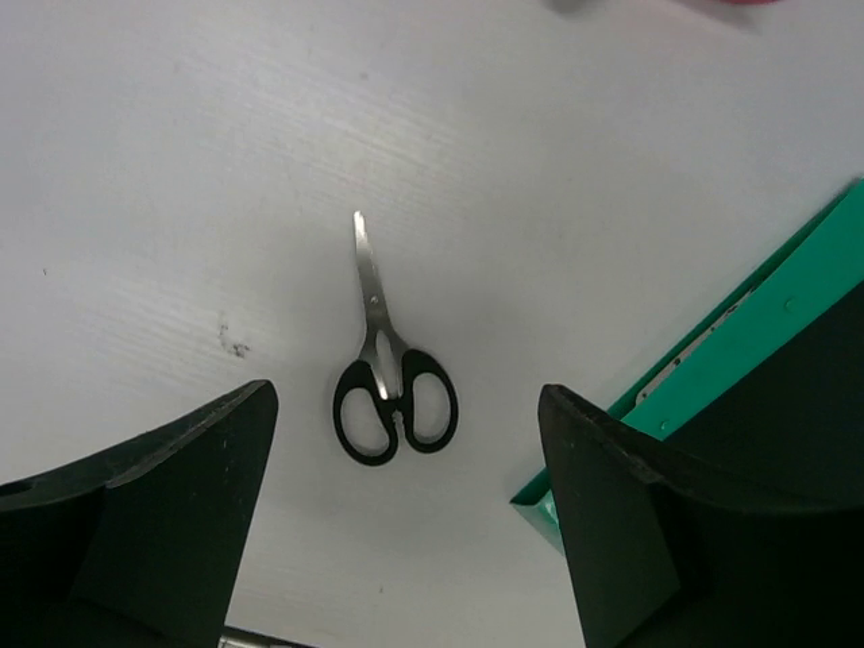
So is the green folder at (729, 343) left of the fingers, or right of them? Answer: right
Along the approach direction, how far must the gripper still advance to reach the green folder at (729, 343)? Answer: approx. 81 millimetres
